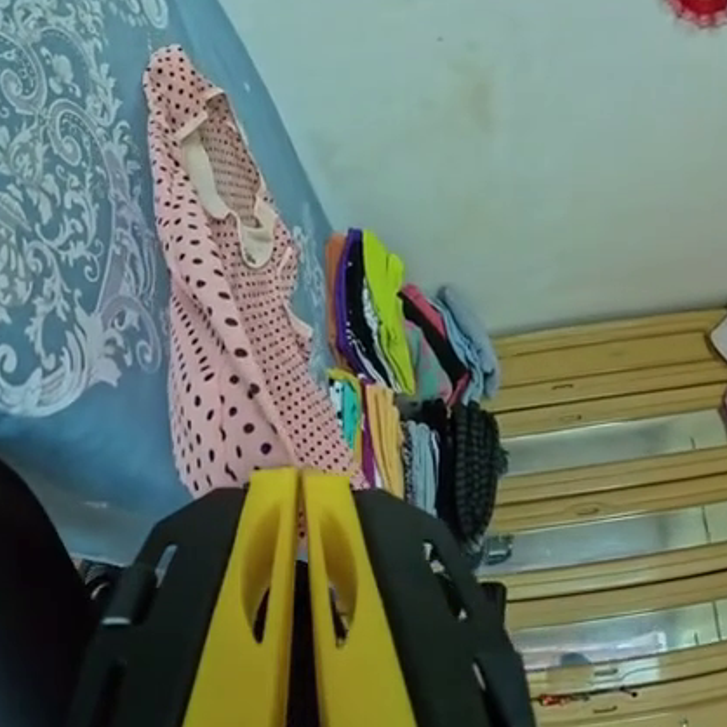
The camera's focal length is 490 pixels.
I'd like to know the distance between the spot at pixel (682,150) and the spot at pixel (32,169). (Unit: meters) 2.19
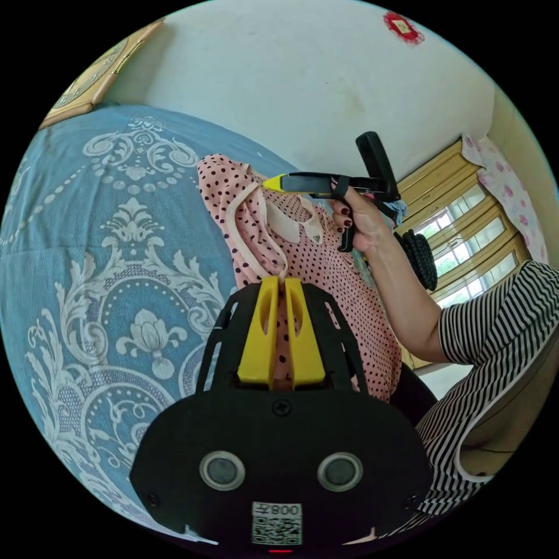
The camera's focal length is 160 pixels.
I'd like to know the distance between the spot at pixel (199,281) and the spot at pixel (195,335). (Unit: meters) 0.08
